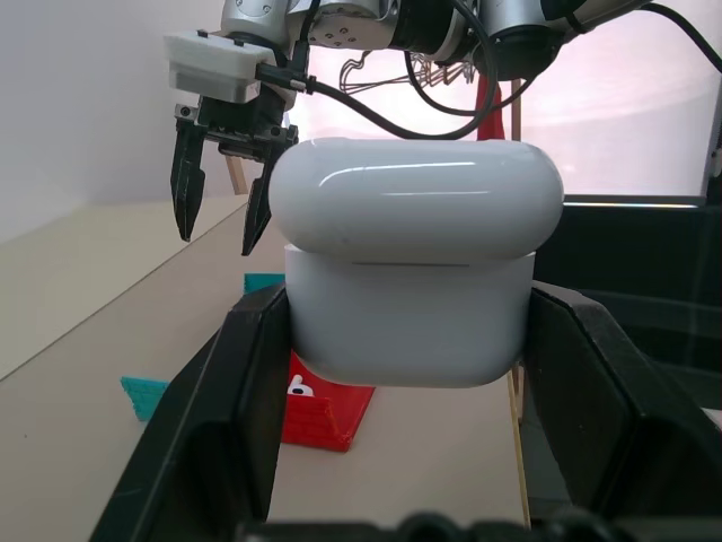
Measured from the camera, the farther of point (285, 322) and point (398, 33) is point (398, 33).
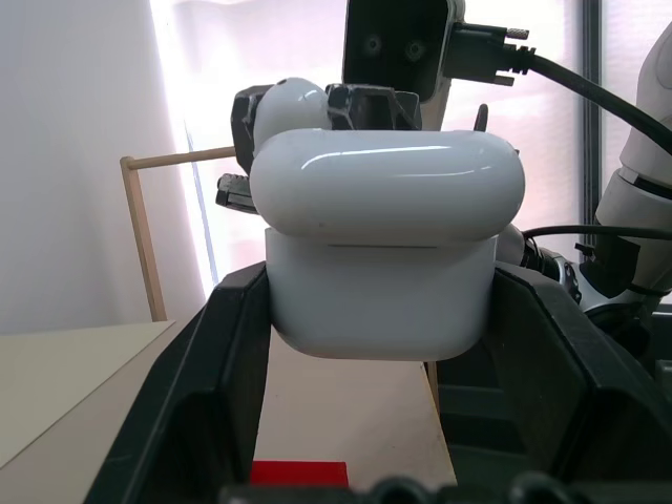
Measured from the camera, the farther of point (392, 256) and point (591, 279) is point (591, 279).
